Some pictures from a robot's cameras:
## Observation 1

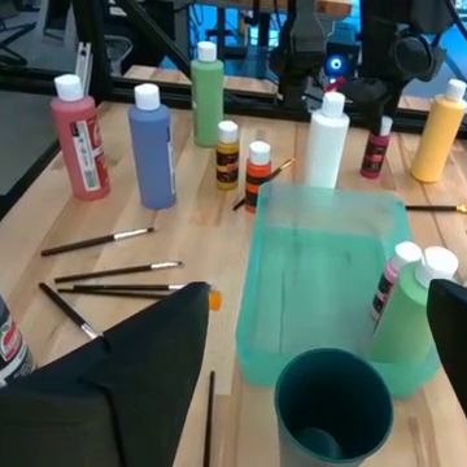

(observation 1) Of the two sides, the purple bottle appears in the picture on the left.
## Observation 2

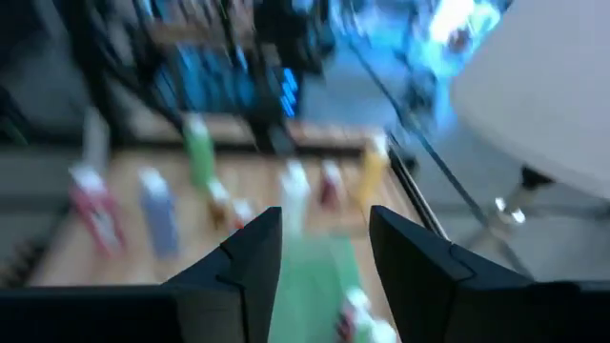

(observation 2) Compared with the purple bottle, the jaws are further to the right in the image.
